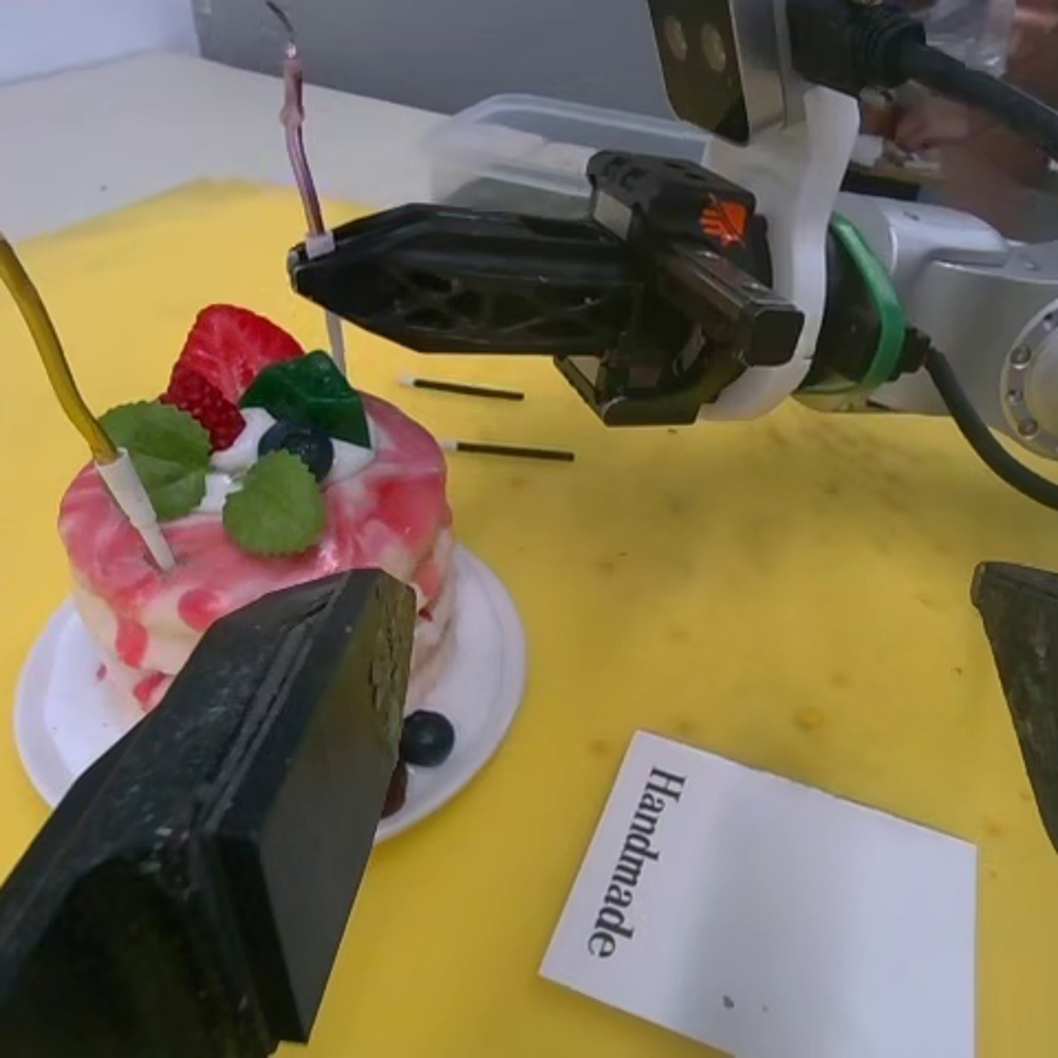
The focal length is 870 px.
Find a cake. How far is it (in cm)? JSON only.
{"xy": [287, 479], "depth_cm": 17.0}
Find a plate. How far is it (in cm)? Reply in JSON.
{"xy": [71, 715], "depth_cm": 20.2}
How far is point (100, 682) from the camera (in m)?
0.211
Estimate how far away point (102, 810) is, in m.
0.058
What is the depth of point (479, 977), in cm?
17.6
